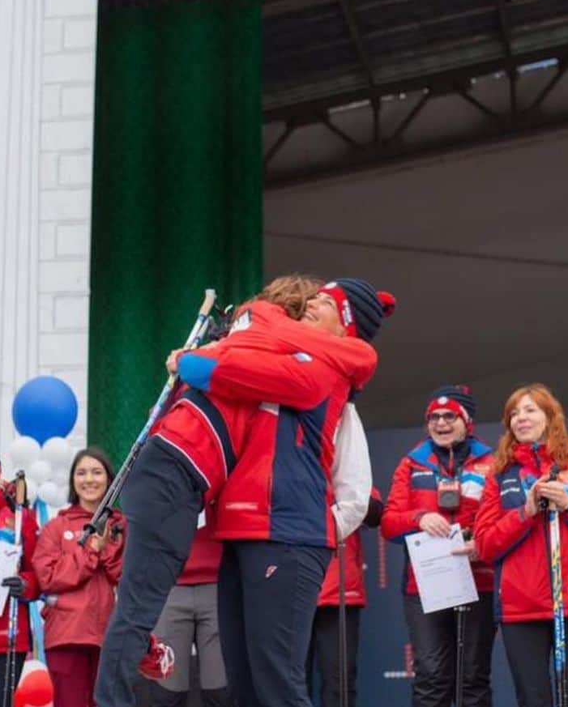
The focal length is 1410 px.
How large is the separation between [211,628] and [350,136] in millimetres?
6935

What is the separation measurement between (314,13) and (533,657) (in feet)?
20.5

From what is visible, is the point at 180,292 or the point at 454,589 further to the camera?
the point at 180,292

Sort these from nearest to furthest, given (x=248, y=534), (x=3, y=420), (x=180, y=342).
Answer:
(x=248, y=534), (x=3, y=420), (x=180, y=342)

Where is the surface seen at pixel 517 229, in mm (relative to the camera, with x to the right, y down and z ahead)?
(1712, -910, 10301)

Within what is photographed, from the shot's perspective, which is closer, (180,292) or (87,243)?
(87,243)

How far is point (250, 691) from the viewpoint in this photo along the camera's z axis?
2943 millimetres

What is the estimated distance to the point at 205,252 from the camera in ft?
25.8

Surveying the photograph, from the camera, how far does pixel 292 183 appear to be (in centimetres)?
1073

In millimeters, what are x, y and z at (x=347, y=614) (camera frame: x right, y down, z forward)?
(208, 858, 4620)

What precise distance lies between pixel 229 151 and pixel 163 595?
548cm

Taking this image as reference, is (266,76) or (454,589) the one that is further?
(266,76)

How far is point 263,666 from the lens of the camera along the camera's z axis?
2824mm

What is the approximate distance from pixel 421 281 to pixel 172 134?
9.93 ft

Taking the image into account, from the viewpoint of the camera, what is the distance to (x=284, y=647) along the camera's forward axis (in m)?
2.83

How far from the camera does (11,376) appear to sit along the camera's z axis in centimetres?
585

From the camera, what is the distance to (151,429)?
2966 mm

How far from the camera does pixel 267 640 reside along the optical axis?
2822 millimetres

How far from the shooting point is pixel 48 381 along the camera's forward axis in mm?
5606

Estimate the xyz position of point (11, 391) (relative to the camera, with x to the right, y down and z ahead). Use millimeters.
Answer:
(-1123, 157, 5829)

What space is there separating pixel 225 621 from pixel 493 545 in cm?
128

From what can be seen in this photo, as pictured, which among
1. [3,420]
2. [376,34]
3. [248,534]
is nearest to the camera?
[248,534]

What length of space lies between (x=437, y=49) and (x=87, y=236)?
4.86m
